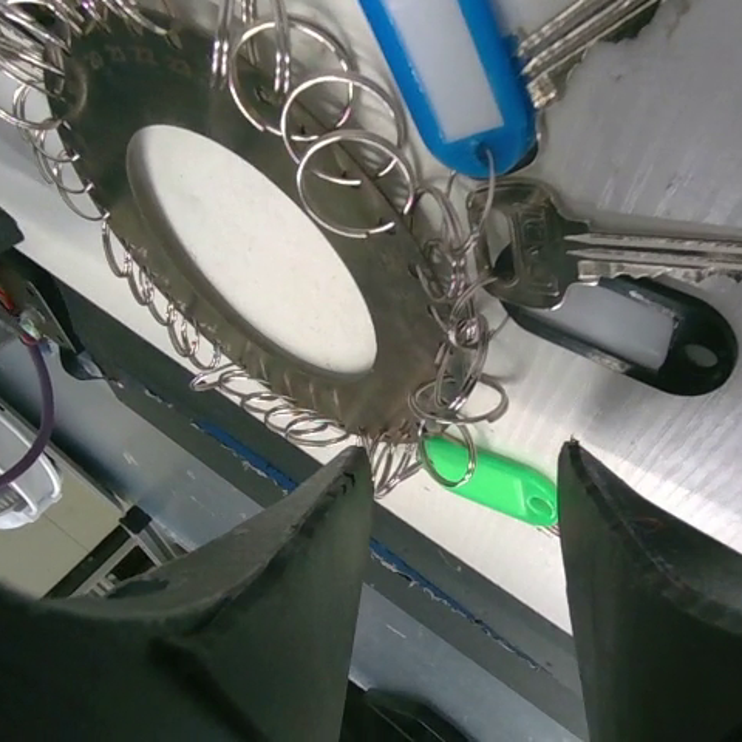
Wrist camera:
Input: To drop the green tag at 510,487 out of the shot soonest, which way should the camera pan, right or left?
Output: left
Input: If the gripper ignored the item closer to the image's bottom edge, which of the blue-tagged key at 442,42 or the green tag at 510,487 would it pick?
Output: the blue-tagged key
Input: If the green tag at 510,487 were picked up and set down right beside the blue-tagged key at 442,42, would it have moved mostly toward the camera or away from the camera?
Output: toward the camera
